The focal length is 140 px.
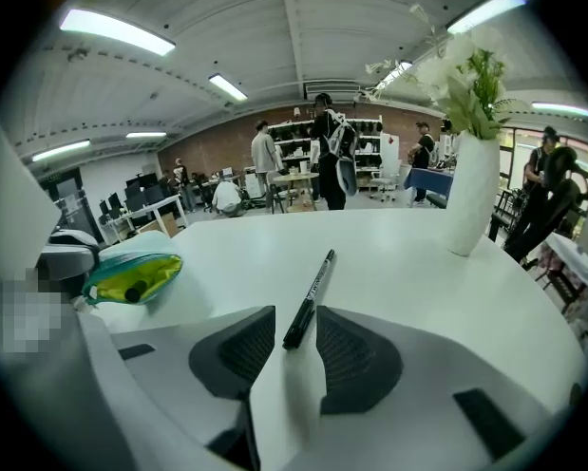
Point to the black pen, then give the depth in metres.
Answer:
(309, 296), 0.136 metres

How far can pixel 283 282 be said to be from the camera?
17.3 cm

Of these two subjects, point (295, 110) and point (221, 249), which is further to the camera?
point (295, 110)

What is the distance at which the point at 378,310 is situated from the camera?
12.0 cm

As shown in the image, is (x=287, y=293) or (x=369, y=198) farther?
(x=369, y=198)

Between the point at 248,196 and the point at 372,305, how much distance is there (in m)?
4.083

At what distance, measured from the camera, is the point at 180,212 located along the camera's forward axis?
7.414 ft

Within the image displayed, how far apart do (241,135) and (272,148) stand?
2367 mm

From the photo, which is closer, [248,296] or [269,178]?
[248,296]

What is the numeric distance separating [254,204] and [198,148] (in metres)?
3.279

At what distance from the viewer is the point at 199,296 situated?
0.538 ft

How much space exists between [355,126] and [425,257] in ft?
13.459

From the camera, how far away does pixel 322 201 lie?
3133mm

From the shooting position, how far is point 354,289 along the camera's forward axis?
0.148 meters

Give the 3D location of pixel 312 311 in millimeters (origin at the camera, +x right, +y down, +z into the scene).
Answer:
(17, 74, 128)

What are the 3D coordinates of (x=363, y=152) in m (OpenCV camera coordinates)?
(1.778, -2.146, 3.207)

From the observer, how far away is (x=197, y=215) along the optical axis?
11.575ft

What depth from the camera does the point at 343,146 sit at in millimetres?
1465
